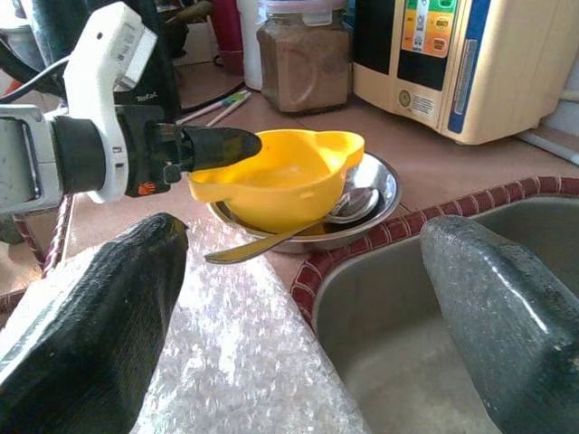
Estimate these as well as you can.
Given the shallow steel dish at (380, 185) and pixel (279, 380), return the one closer to the camera. Answer: The nearer to the camera, of the shallow steel dish at (380, 185) and pixel (279, 380), is pixel (279, 380).
Given pixel (412, 360) and pixel (214, 26), return the one closer to the camera. Answer: The nearer to the camera, of pixel (412, 360) and pixel (214, 26), is pixel (412, 360).
Given pixel (378, 28) and pixel (204, 146), return the one closer to the camera. Answer: The nearer to the camera, of pixel (378, 28) and pixel (204, 146), is pixel (204, 146).
Find the distance between the shallow steel dish at (380, 185) and pixel (311, 147). Answer: The distance separating the shallow steel dish at (380, 185) and pixel (311, 147) is roughly 7.1cm.
In this picture, how far from the camera is pixel (530, 46)? Answer: The depth of pixel (530, 46) is 33.1cm.
